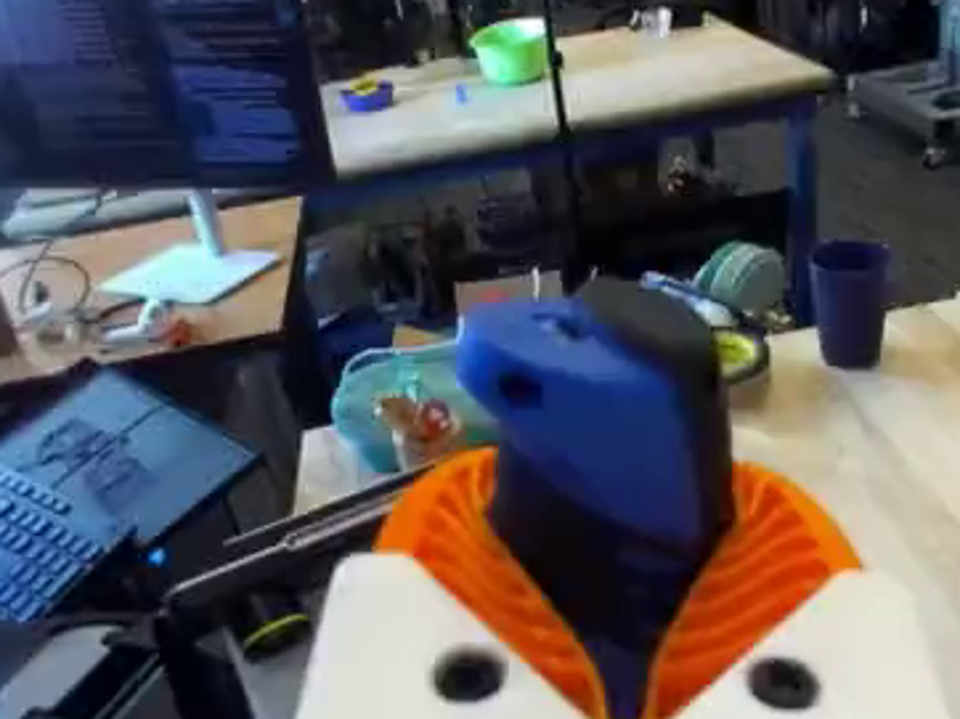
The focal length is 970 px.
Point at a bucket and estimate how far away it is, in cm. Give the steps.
Pixel: (510, 46)
Opposite edges: (478, 58), (546, 46)
Size in pixels = √((546 − 478)² + (58 − 46)²) = 69 px
Physical size ≈ 17.4 cm
Distance = focal length × physical size ÷ size in pixels = 970 × 17.4 ÷ 69 = 244.6 cm
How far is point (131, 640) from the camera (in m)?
0.411
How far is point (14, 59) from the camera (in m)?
1.446
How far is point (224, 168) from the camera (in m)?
1.465
